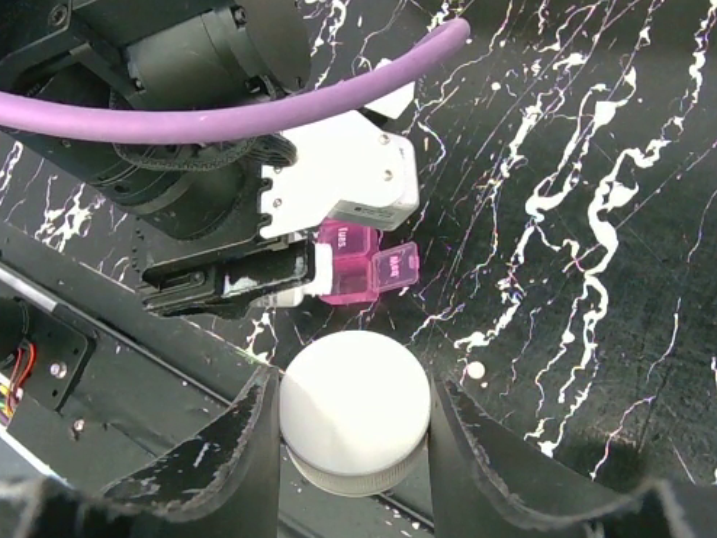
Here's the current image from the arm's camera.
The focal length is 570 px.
From the lens, the point at (x=266, y=22) is about 187 millimetres away.
From the lens, the point at (x=167, y=398) is about 449 millimetres away.
From the lens, the point at (x=298, y=319) is about 426 millimetres away.
From the lens, the point at (x=74, y=189) is about 569 millimetres away.
From the lens, the point at (x=536, y=10) is about 427 millimetres away.
From the lens, the point at (x=421, y=87) is about 446 millimetres away.
The z-distance from the camera to the point at (x=87, y=312) is 518 millimetres.
